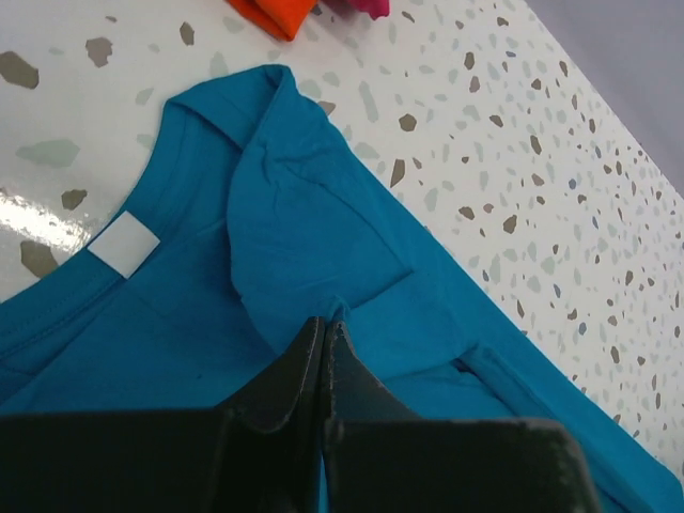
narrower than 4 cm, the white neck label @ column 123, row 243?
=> yes
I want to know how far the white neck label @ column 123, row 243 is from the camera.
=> about 21.0 cm
